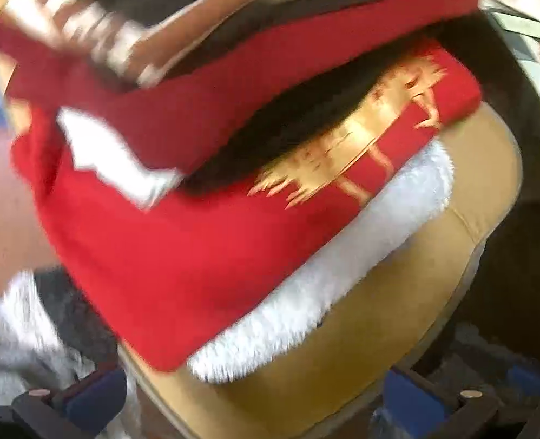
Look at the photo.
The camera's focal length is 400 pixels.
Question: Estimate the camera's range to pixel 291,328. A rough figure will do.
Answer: 34 cm

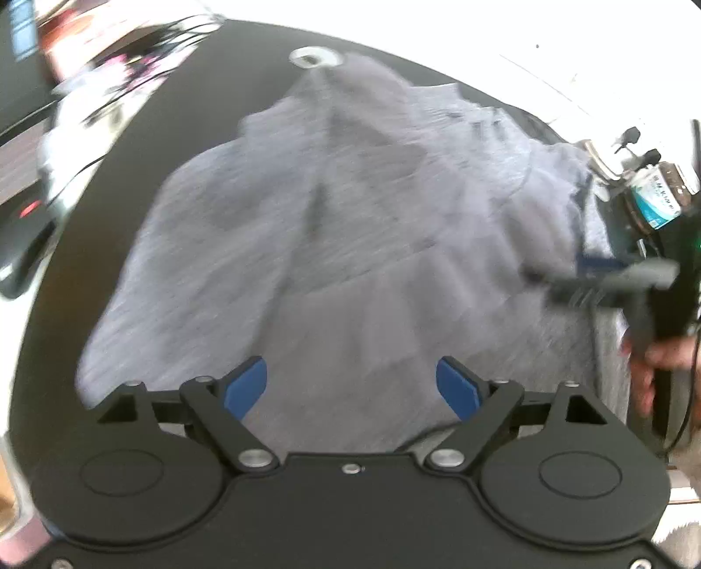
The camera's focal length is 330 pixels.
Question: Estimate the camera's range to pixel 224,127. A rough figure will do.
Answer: 25 cm

